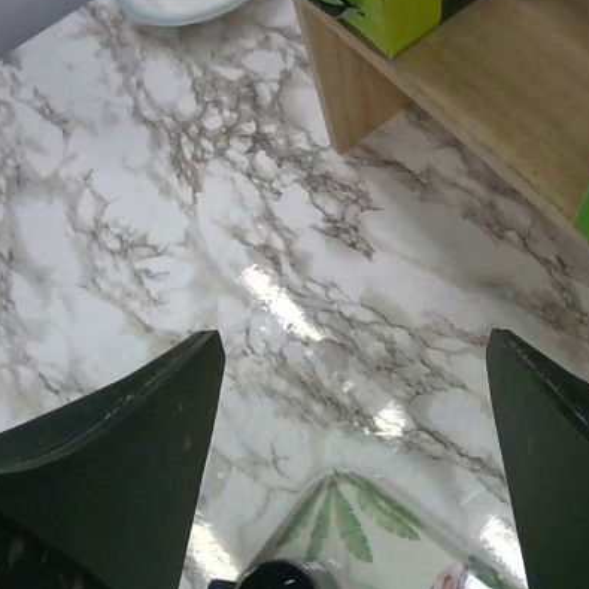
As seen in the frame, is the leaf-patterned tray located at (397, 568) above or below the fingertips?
Below

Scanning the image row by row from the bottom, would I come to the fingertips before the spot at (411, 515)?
No

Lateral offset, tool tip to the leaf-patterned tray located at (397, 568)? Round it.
Right: 1 inch

